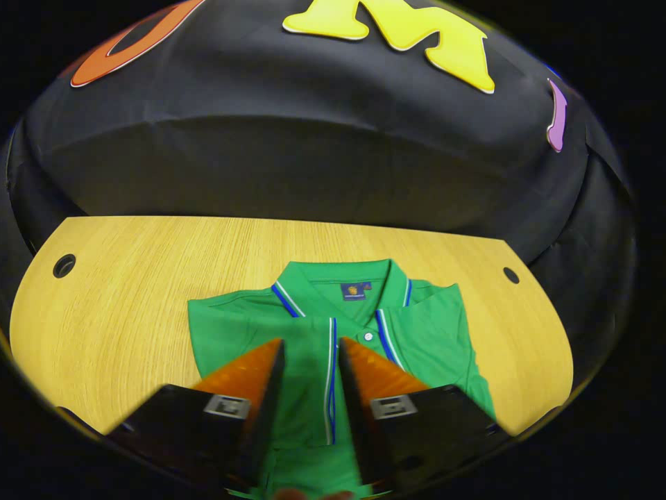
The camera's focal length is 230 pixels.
Does the spot at (400, 226) lie farther from the camera than the spot at (182, 180)? Answer yes or no.
Yes

Does the green shirt @ (429, 340) lie farther from the camera than the spot at (428, 249)? Answer yes or no.
No

Does the spot at (254, 246) lie farther from the camera than the spot at (436, 240)? Answer yes or no.
No

Let me know whether the spot at (181, 107) is farther from the camera than 8 cm. Answer yes or no.
Yes

Distance of the spot at (300, 297) from the lens? In cm, please.
About 21.7 cm

